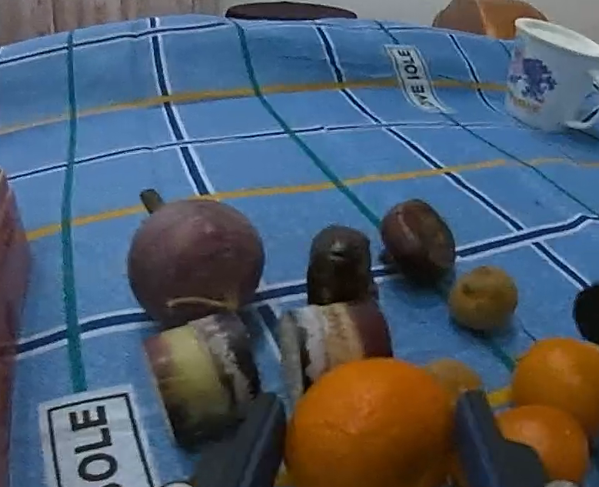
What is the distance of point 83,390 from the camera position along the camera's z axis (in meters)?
0.15

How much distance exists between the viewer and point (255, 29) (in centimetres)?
39.9

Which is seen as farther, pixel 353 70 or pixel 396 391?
pixel 353 70

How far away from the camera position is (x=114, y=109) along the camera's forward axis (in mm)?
351

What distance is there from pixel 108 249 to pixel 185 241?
83mm

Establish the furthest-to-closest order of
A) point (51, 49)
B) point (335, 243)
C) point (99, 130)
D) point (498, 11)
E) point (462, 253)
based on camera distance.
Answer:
point (498, 11) > point (51, 49) > point (99, 130) > point (462, 253) > point (335, 243)

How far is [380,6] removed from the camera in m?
2.26

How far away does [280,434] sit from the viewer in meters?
0.11

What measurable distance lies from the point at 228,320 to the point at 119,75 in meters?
0.31

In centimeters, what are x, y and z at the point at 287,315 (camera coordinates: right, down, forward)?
(-0.4, 2.2, 14.5)

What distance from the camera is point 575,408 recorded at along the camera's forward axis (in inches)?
4.78

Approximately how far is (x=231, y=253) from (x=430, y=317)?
0.09m

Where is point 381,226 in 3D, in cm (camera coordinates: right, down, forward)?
(3.6, -0.8, 20.5)

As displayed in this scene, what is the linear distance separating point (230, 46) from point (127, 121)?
0.386 feet

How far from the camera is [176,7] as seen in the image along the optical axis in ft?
6.30

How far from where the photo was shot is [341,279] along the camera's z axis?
163mm

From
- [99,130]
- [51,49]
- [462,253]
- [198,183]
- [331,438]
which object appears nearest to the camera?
[331,438]

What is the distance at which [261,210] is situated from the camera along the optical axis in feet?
0.81

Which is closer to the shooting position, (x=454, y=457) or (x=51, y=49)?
(x=454, y=457)

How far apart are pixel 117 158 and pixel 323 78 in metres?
0.20

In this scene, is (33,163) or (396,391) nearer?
(396,391)

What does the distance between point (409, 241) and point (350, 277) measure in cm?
4.5

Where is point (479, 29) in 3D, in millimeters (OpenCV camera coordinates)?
(531, -679, 1277)
